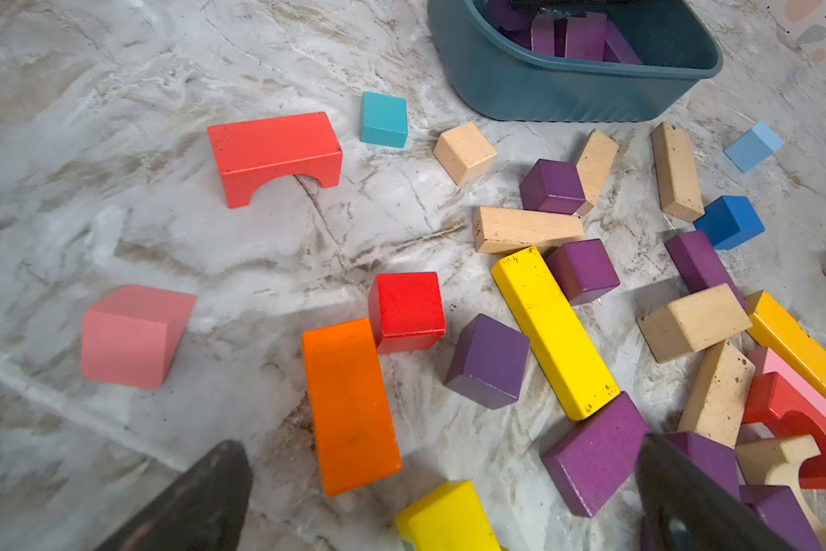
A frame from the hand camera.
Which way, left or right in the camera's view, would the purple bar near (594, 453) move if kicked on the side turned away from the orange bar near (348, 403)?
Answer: left
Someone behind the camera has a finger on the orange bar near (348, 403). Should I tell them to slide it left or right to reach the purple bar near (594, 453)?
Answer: right
